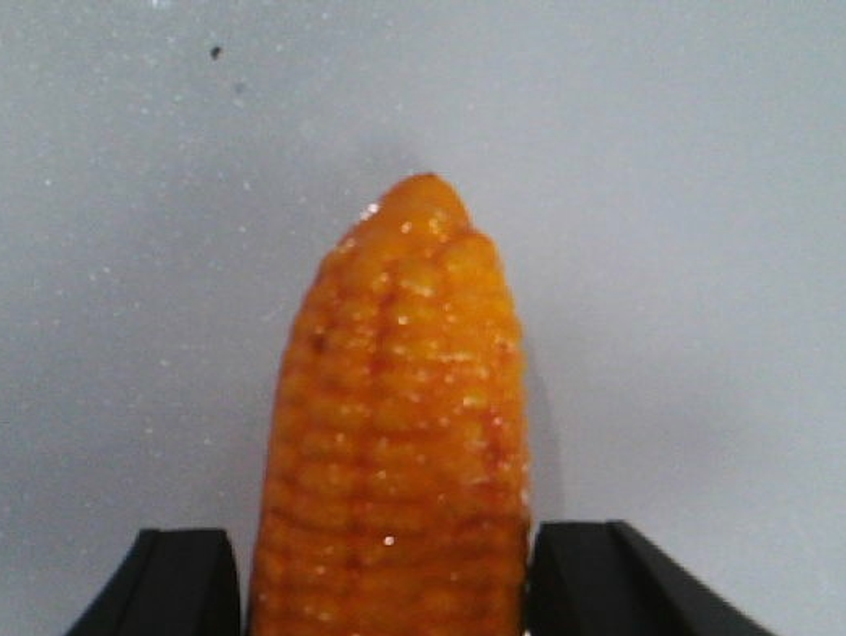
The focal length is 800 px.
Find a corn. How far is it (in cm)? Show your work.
Position in the image: (393, 550)
Edges: (266, 470), (526, 487)
Apparent size = sqrt((526 - 266)^2 + (487 - 470)^2) = 261 px
Physical size: about 3.5 cm
Distance = focal length * physical size / apparent size = 800 * 3.5 / 261 = 10.7 cm
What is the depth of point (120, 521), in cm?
14.8
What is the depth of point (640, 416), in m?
0.14
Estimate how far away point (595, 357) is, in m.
0.14
